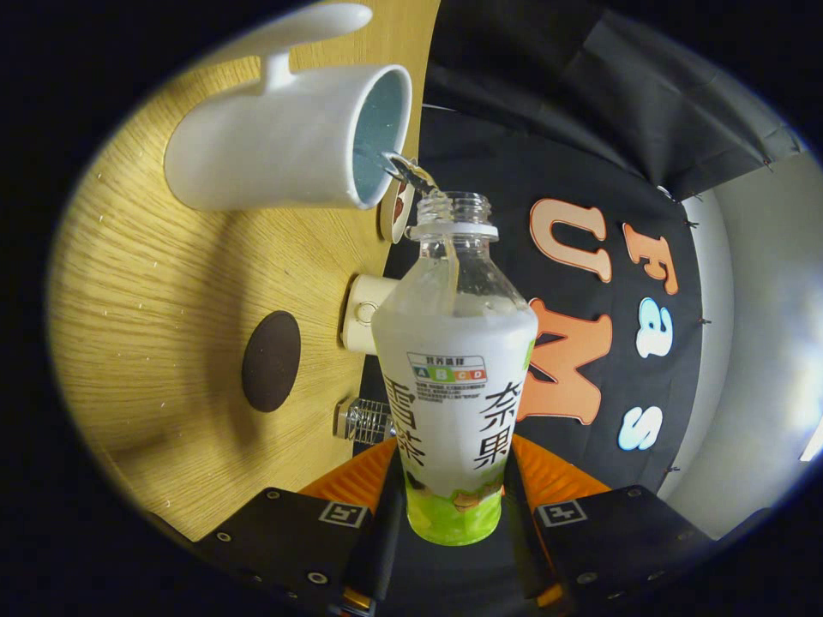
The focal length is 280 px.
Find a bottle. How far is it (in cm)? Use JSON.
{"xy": [453, 320], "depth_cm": 7.7}
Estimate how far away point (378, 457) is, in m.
0.11
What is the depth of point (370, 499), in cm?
7.8
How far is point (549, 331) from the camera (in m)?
0.65
